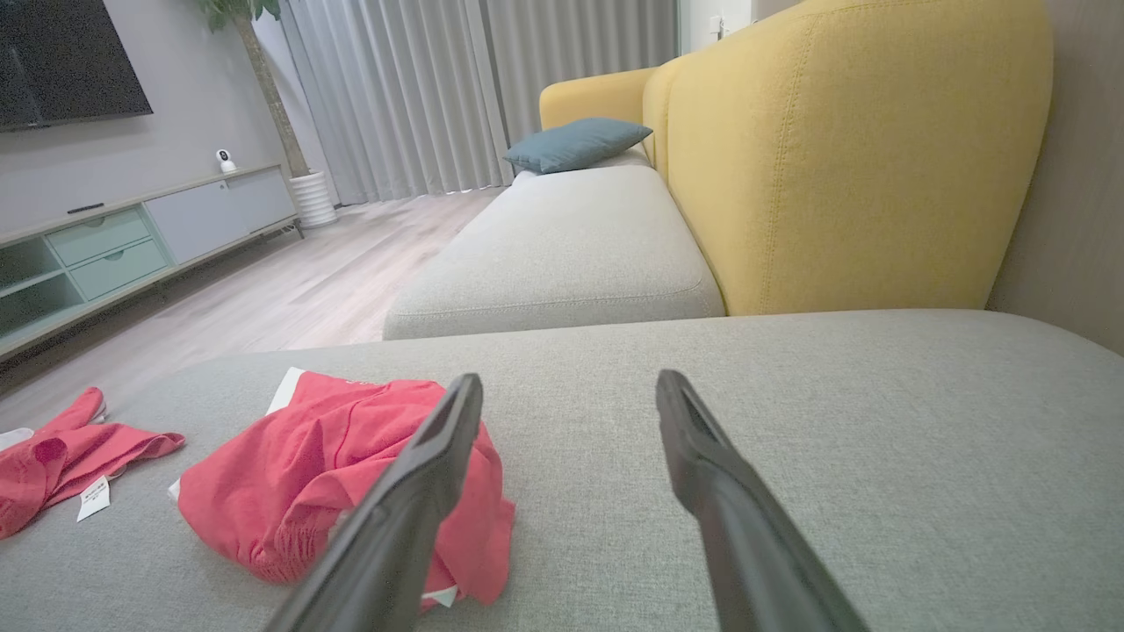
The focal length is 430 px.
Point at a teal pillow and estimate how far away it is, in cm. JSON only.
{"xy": [587, 141], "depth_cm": 162.5}
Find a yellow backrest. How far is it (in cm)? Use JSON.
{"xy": [853, 124], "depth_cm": 44.6}
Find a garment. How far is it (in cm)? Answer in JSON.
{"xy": [103, 450], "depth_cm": 38.3}
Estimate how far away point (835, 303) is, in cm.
54.4
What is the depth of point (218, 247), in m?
2.31
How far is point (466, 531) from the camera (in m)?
0.20
